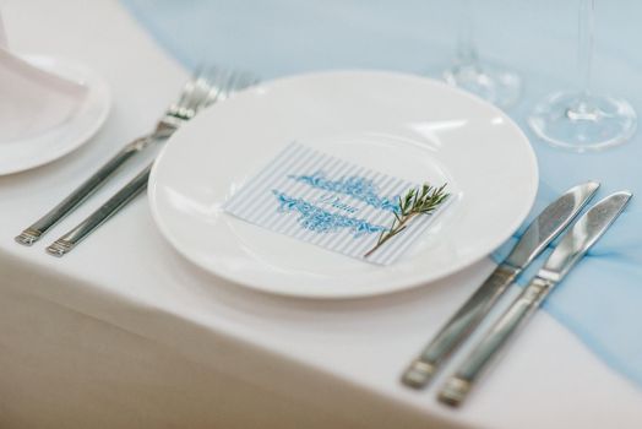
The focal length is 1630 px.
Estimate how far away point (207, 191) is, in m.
1.106
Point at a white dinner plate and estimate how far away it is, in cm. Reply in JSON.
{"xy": [359, 137], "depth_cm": 115.1}
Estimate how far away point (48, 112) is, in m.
1.199
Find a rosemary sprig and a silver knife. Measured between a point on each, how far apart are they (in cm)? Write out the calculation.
Rosemary sprig: pixel (412, 210), depth ≈ 106.1 cm
Silver knife: pixel (534, 292), depth ≈ 100.0 cm
Difference in the image plane ≈ 8.8 cm
Depth difference = 106.1 − 100.0 = 6.1 cm
Total distance = √(difference in the image plane² + depth difference²) = √(8.8² + 6.1²) = 10.7 cm
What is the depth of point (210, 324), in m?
1.010
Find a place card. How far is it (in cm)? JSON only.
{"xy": [328, 204], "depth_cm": 108.8}
